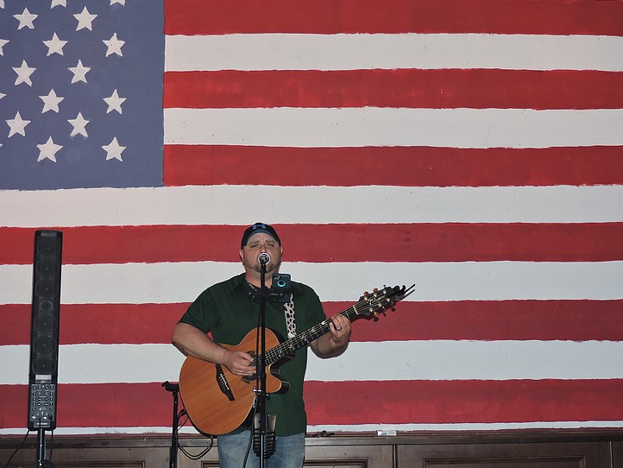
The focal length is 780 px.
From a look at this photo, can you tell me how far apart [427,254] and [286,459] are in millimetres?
1323

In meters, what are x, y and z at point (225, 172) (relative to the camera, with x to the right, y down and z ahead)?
(-0.45, -0.32, 4.08)

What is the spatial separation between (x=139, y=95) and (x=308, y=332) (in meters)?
1.71

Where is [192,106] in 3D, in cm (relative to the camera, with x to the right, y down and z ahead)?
(-63, -68, 415)

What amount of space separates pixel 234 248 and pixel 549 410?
1811 mm

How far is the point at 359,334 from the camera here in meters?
3.99

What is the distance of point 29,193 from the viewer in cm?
409

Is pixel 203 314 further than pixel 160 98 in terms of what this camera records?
No

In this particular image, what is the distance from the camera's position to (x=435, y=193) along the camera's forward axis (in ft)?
13.4

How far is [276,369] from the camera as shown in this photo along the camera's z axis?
10.8 ft

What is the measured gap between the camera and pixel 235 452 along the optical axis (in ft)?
10.8

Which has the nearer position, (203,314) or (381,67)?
(203,314)

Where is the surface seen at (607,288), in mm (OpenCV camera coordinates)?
(1544, 285, 4061)

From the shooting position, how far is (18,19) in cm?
423

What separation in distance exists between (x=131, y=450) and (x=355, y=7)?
2.58 metres

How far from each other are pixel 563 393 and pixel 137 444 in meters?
2.16

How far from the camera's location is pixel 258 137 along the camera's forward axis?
4.12m

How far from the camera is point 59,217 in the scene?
4068mm

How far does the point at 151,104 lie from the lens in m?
4.16

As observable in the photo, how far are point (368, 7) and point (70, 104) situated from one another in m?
1.68
